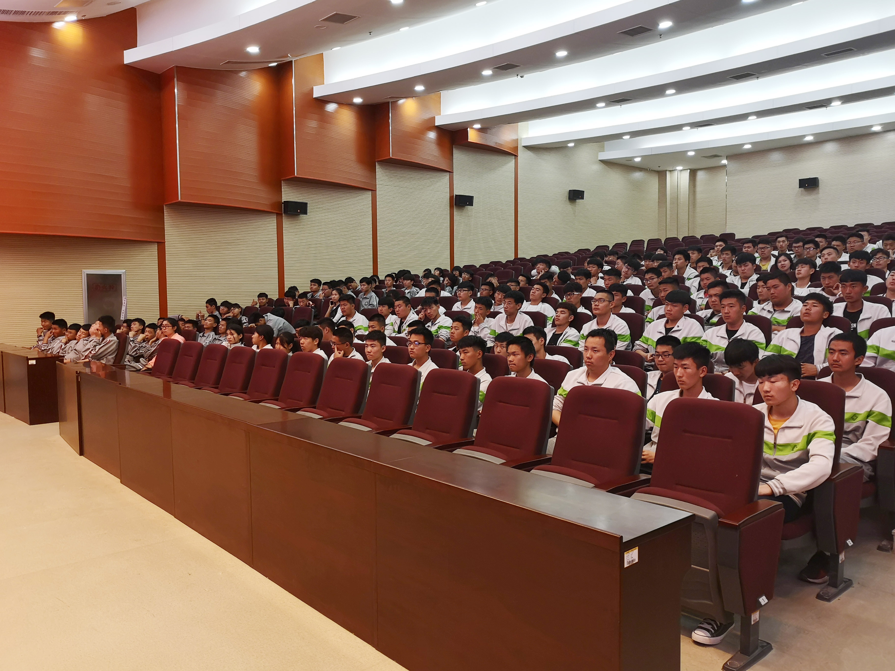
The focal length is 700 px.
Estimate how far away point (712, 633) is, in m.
3.008
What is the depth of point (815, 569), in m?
3.602
